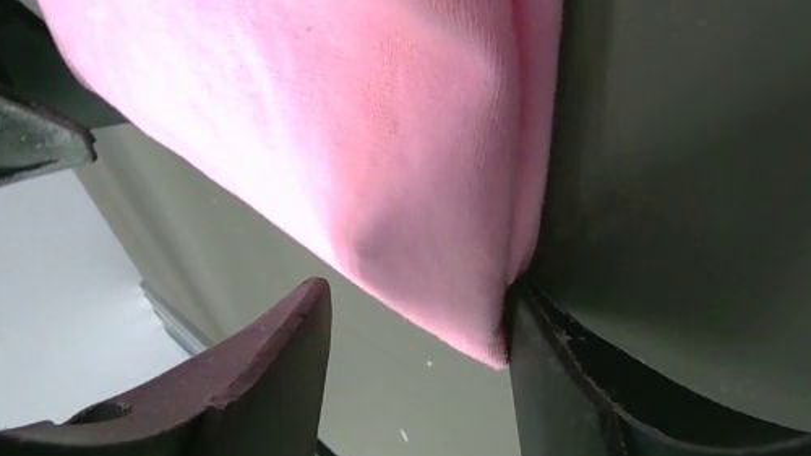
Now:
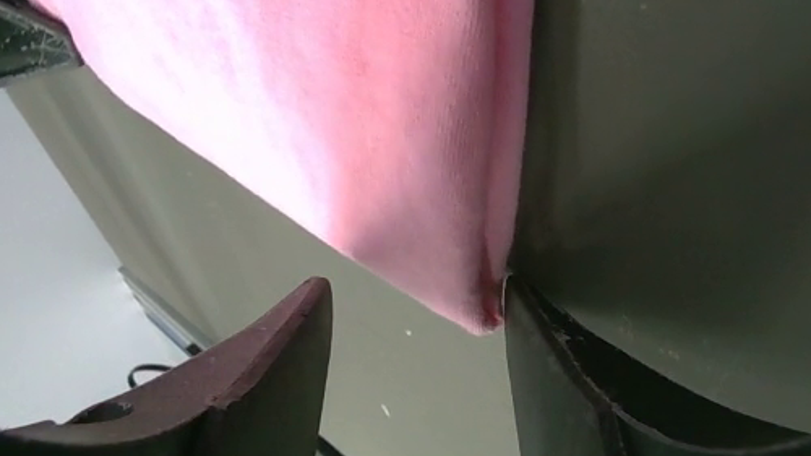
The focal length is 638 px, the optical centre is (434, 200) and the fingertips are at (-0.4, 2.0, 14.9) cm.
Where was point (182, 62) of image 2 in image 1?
[216, 109]
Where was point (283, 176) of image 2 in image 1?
[309, 216]
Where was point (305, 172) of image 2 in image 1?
[332, 216]
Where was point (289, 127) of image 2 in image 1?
[319, 176]
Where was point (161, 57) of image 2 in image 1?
[196, 104]
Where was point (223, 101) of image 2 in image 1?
[258, 146]
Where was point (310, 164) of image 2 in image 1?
[337, 209]
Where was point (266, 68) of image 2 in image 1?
[299, 122]
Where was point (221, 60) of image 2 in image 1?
[255, 110]
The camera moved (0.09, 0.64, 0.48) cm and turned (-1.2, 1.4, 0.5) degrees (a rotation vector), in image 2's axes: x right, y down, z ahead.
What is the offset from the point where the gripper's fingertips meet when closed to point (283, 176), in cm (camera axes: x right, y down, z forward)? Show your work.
Same point in image 1: (309, 216)
Lens distortion: small
With the camera's turn undone = (309, 216) rotated by (1.2, -1.4, -0.5) degrees = (293, 204)
Disparity in y = 204 − 176 = 28 px
Pixels from centre = 204 − 200 = 4 px
Depth = (focal length × move down − pixels from centre × move ahead) ÷ disparity = (638 × 0.64 − 4 × 0.48) ÷ 28 = (408.32 − 1.92) ÷ 28 = 406.4 ÷ 28 = 14.5 cm
Right of the camera = (x − centre x) × depth ÷ focal length = (283 − 434) × 14.5 ÷ 638 = -3.4 cm
Down from the camera = (y − centre y) × depth ÷ focal length = (176 − 200) × 14.5 ÷ 638 = -0.5 cm
Offset = (right, down, depth) − fingertips = (-3.4, -0.5, 14.5) − (-0.4, 2.0, 14.9) = (-3.0, -2.5, -0.4) cm
Between the fingers? no
